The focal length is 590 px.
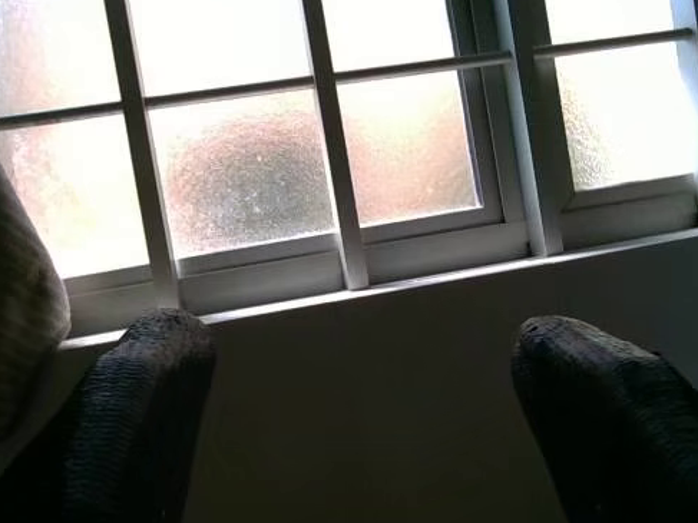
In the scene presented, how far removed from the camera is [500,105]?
0.589m

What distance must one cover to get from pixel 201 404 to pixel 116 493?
3.5 cm

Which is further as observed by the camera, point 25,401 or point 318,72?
point 318,72

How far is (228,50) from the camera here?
1.828 ft

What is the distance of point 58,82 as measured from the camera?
543mm

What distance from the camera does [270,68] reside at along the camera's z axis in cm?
56.2

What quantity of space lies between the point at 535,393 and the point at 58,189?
21.39 inches

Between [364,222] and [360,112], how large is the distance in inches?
4.29

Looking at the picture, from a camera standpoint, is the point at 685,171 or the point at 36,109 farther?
the point at 685,171

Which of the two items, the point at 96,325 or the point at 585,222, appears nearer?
the point at 96,325

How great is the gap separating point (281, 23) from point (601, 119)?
1.123 feet

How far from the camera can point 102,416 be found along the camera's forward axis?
6.7 cm

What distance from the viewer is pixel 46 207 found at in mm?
537

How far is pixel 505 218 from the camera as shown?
1.943 ft

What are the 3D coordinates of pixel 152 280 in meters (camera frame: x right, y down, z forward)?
(-0.184, 0.018, 0.542)

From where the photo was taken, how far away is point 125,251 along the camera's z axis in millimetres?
550

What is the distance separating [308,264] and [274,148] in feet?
0.388

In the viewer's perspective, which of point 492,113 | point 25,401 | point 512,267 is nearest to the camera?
point 25,401

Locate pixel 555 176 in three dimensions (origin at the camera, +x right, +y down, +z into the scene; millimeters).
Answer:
(209, -86, 601)

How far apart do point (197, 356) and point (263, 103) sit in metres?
0.504

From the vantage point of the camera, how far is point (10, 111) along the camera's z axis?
529 mm

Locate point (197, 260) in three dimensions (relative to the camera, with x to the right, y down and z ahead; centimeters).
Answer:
(-14.5, -0.1, 55.3)

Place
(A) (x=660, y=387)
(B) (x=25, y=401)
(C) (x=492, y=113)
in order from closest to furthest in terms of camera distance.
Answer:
(A) (x=660, y=387), (B) (x=25, y=401), (C) (x=492, y=113)
